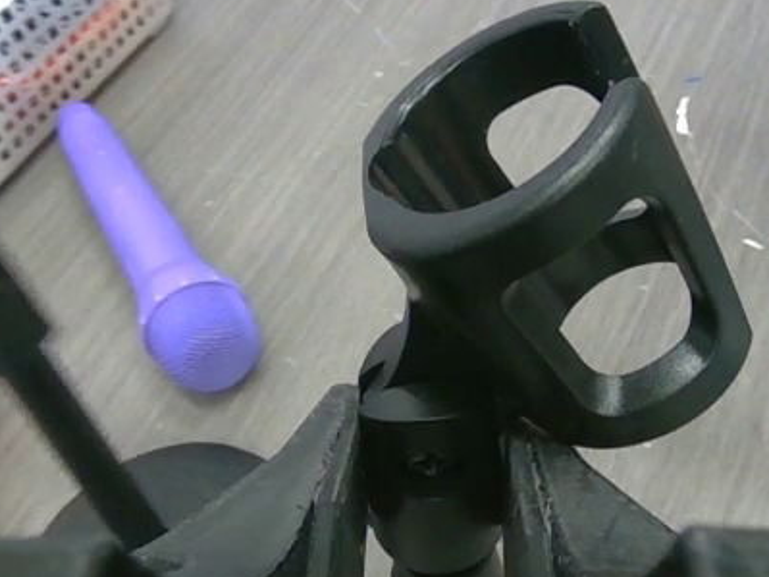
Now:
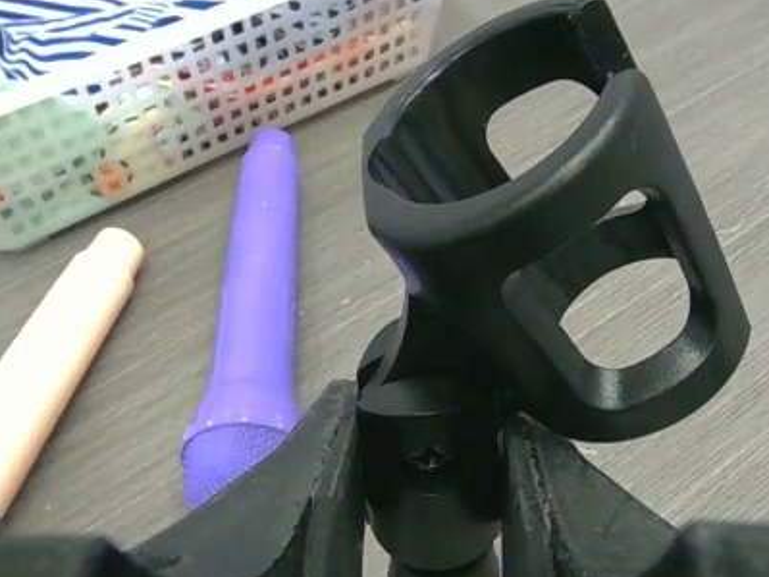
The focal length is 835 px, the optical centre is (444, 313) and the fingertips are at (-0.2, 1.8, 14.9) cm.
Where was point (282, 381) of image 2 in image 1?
[195, 257]
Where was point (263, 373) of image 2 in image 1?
[178, 257]
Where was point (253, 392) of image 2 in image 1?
[179, 268]
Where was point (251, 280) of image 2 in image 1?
[126, 205]
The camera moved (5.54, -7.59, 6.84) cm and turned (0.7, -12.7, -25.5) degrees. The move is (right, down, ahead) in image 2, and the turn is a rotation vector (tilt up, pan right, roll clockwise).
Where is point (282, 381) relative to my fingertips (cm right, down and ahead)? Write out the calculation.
Same point in image 1: (195, 257)
Lens distortion: small
Without the rotation = (195, 257) rotated by (-0.7, 12.7, 25.5) degrees = (425, 210)
Disparity in y = 210 - 381 = -171 px
Pixels from centre = 210 - 313 = -103 px
Depth = (focal length · move down - pixels from centre · move ahead) / disparity = (835 · (-7.59) - (-103) · 6.84) / (-171) = (-6337.65 - (-704.52)) / (-171) = -5633.13 / (-171) = 32.9 cm
Right of the camera = (x - centre x) · depth / focal length = (282 - 444) · 32.9 / 835 = -6.4 cm
Down from the camera = (y - centre y) · depth / focal length = (381 - 313) · 32.9 / 835 = 2.7 cm
From the fingertips = (right, down, depth) - fingertips = (-6.4, 2.7, 32.9) - (-0.2, 1.8, 14.9) = (-6.2, 0.9, 18.0) cm
Between the fingers? no
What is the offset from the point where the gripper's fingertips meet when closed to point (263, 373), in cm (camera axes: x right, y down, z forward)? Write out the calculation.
Same point in image 1: (178, 257)
Lens distortion: small
Without the rotation = (178, 257) rotated by (-0.7, 12.7, 25.5) degrees = (411, 204)
Disparity in y = 204 - 373 = -169 px
Pixels from centre = 204 - 313 = -109 px
Depth = (focal length · move down - pixels from centre · move ahead) / disparity = (835 · (-7.59) - (-109) · 6.84) / (-169) = (-6337.65 - (-745.56)) / (-169) = -5592.09 / (-169) = 33.1 cm
Right of the camera = (x - centre x) · depth / focal length = (263 - 444) · 33.1 / 835 = -7.2 cm
Down from the camera = (y - centre y) · depth / focal length = (373 - 313) · 33.1 / 835 = 2.4 cm
From the fingertips = (right, down, depth) - fingertips = (-7.2, 2.4, 33.1) - (-0.2, 1.8, 14.9) = (-7.0, 0.6, 18.2) cm
Between the fingers? no
